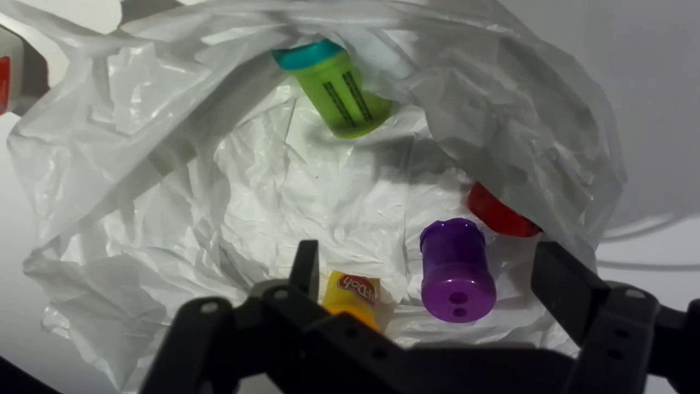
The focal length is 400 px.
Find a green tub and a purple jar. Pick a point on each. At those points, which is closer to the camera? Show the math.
Green tub: pixel (342, 96), depth ~ 19.7 cm
Purple jar: pixel (457, 273), depth ~ 24.4 cm
Depths: 19.7 < 24.4
Closer to the camera: green tub
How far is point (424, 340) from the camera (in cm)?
30.9
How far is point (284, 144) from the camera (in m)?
0.262
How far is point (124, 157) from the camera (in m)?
0.176
